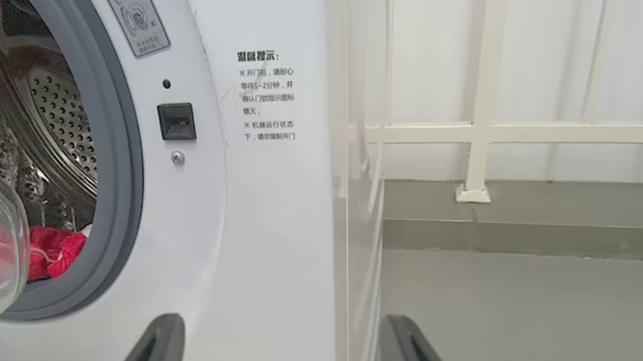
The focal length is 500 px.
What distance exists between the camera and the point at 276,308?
1.051 ft

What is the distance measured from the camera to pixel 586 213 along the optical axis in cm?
114.8

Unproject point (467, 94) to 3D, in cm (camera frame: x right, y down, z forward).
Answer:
(33.7, -19.4, 127.2)

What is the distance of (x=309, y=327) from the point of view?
1.052 ft

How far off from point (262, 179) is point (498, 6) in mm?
991

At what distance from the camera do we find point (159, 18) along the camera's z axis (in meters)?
0.29

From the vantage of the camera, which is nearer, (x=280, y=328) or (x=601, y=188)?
(x=280, y=328)

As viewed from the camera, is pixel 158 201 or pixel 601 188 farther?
pixel 601 188

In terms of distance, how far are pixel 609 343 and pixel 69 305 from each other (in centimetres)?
82.6

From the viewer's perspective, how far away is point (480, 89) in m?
1.19

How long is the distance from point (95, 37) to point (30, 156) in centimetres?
54.2

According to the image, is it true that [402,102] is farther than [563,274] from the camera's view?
Yes

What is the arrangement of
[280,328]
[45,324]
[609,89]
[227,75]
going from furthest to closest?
1. [609,89]
2. [45,324]
3. [280,328]
4. [227,75]

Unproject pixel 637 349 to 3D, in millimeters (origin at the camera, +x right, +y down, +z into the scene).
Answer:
(505, 269, 800)

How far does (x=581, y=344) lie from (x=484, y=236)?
35.4cm

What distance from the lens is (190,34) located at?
29.1 centimetres

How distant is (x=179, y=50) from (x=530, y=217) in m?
1.01

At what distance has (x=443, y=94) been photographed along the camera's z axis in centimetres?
129.0

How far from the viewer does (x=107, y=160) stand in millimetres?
323

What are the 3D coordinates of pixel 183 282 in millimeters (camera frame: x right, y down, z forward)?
(-101, 73, 346)

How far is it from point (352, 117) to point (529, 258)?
902mm

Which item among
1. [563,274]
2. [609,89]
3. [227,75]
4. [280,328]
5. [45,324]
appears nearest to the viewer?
[227,75]

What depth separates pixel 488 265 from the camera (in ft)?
3.56
